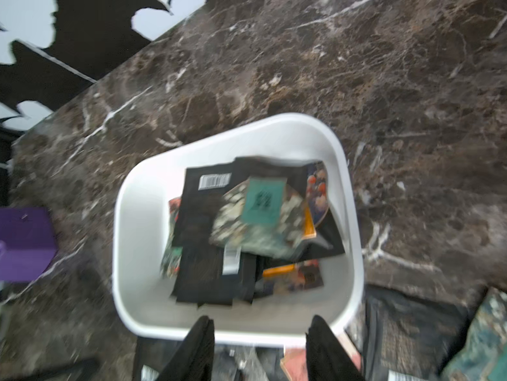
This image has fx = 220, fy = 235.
- How much left-right adjustment before the fingers are lined up with the storage box near column 137, row 235 in centimeters?
= 14.2 left
- How far to go forward till I'm level with the storage box near column 137, row 235 in centimeters? Leave out the unit.
= 14.8
